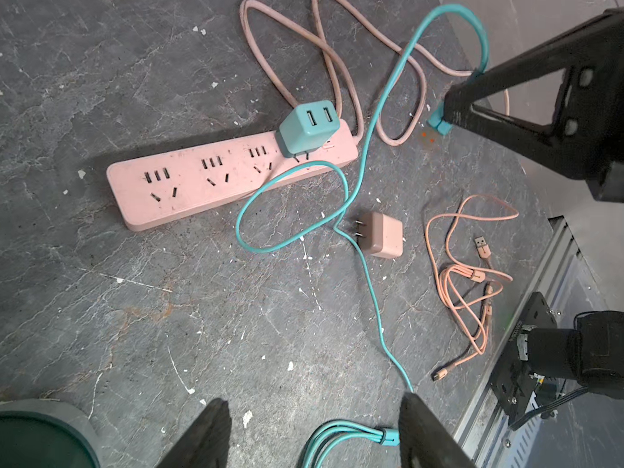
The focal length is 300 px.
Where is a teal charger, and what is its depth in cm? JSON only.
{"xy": [310, 124], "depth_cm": 24.4}
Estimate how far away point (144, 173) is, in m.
0.216
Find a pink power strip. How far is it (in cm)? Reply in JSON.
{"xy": [169, 186], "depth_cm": 22.3}
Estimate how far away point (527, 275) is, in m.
0.512
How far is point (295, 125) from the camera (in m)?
0.248
